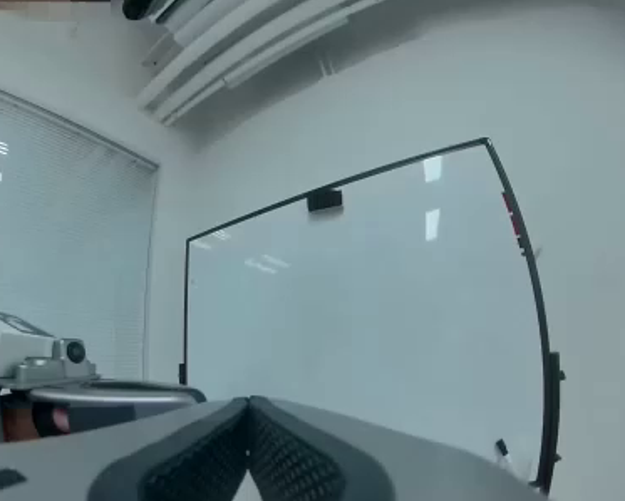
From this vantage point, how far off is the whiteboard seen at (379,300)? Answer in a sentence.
Looking through the camera, the whiteboard seen at (379,300) is about 71.0 centimetres away.
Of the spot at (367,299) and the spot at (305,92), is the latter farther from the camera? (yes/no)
yes
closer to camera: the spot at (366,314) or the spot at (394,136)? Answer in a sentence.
Comparing the spot at (366,314) and the spot at (394,136), the smaller distance from the camera belongs to the spot at (366,314).
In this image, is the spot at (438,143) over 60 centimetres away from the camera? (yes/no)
yes
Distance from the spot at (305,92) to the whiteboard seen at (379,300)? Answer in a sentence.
The whiteboard seen at (379,300) and the spot at (305,92) are 134.8 centimetres apart.
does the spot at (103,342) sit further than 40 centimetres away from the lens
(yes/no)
yes
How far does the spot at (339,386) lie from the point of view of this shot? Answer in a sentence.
Measured from the camera, the spot at (339,386) is 68.4 centimetres away.
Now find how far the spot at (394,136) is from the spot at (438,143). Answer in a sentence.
Going straight from the spot at (438,143) to the spot at (394,136) covers 19.7 centimetres.
